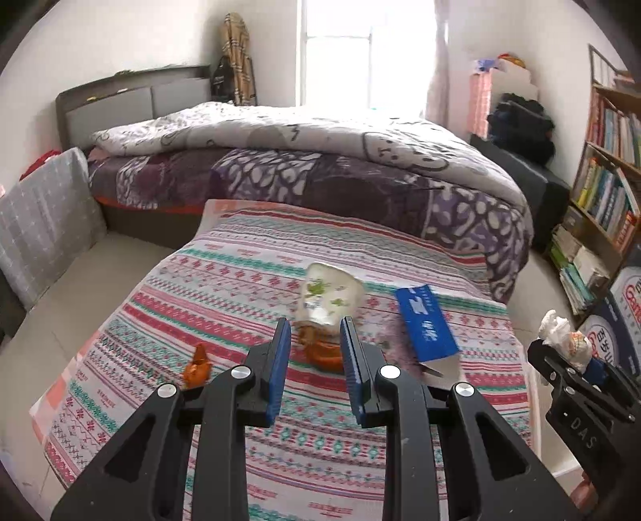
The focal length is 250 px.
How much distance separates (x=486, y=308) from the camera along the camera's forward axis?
1.021ft

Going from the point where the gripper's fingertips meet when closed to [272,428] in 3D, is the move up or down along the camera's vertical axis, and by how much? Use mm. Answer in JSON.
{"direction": "down", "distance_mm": 127}

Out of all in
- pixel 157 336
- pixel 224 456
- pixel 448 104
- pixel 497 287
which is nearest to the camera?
pixel 224 456

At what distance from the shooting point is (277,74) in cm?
201.5

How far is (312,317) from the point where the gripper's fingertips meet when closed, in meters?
0.144

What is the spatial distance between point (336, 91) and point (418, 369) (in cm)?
263.9

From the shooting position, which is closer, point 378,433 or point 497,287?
point 378,433

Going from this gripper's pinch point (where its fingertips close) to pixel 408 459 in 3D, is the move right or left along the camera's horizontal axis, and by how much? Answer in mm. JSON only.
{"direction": "right", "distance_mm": 22}

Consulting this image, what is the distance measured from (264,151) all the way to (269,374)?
640 millimetres

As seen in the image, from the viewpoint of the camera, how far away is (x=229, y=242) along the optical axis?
42.3 cm

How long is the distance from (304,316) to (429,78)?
7.836 feet

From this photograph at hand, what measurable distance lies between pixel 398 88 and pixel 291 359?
8.433 feet

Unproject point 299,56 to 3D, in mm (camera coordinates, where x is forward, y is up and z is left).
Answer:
(1851, 2133, 171)

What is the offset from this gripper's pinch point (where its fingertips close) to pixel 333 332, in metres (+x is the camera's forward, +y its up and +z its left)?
(0.143, -0.041, -0.021)

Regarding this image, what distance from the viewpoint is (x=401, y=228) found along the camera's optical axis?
482mm

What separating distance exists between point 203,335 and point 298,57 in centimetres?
270.9

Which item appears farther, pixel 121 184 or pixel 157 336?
pixel 121 184

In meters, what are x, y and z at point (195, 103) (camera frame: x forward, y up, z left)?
(1.629, 1.414, 1.050)

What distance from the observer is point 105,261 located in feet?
2.643

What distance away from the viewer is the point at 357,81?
1938 mm

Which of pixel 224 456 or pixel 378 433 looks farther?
pixel 378 433

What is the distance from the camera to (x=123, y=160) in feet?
2.479

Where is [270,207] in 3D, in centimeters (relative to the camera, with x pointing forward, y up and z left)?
(52.6, 12.6, 9.9)

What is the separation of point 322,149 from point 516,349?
1.900 feet

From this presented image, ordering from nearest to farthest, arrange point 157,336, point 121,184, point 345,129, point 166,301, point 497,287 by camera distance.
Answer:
point 157,336, point 166,301, point 497,287, point 345,129, point 121,184

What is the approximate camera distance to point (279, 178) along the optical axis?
53.1 cm

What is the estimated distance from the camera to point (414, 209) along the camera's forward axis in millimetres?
468
